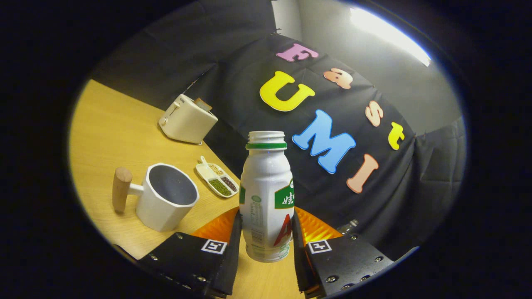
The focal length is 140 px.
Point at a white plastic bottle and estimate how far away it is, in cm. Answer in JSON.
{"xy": [267, 197], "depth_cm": 10.2}
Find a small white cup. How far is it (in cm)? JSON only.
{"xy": [168, 194], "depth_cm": 16.1}
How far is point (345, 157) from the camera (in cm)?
64.8
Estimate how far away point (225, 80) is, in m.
0.73
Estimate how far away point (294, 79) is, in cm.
67.6
